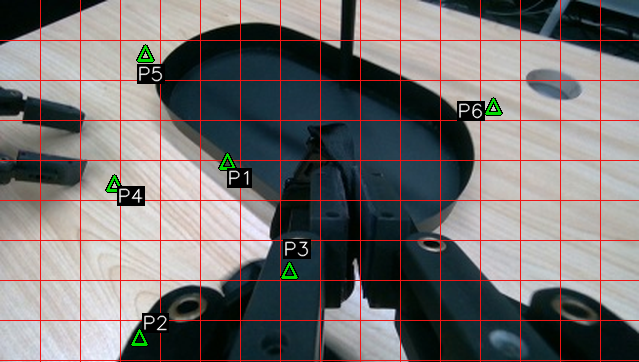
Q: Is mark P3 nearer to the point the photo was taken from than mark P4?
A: Yes.
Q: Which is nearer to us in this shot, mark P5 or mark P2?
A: Mark P2.
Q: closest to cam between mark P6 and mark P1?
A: Mark P1.
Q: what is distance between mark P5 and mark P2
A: 40 cm.
